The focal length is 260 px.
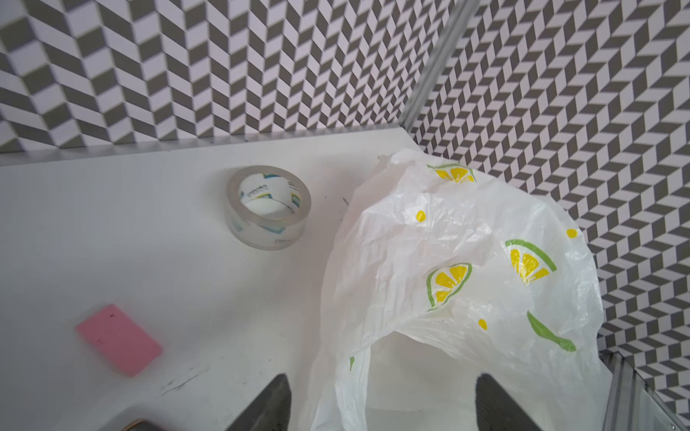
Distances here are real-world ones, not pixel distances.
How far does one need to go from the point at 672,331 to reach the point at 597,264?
16.4 cm

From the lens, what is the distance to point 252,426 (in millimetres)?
64

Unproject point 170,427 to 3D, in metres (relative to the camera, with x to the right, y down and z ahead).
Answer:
(-0.150, 0.172, 0.233)

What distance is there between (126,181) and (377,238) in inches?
12.77

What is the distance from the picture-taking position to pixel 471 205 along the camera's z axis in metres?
0.30

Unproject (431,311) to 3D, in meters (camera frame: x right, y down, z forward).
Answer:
(0.086, 0.089, 0.247)

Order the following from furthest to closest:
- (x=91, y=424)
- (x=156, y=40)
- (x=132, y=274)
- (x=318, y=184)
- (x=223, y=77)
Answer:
(x=318, y=184), (x=223, y=77), (x=156, y=40), (x=132, y=274), (x=91, y=424)

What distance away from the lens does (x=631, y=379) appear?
454 mm

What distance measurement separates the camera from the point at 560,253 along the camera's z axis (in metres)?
0.29

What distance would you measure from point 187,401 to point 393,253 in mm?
229

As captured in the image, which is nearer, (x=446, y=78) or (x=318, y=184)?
(x=318, y=184)

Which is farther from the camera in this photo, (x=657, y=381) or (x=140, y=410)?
(x=657, y=381)

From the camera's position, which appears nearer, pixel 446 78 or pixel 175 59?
pixel 175 59

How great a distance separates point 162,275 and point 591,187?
0.71m

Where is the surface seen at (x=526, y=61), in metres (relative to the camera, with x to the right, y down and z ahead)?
(0.368, -0.290, 0.508)

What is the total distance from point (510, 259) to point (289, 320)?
0.27 metres

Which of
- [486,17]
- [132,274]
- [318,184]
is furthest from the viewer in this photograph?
[486,17]

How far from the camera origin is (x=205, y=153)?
0.43m

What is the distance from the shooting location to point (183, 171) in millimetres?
399

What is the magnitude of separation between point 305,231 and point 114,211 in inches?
8.65

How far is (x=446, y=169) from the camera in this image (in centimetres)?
32.1

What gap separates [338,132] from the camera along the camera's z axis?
608 mm

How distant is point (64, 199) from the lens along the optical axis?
32.4 cm
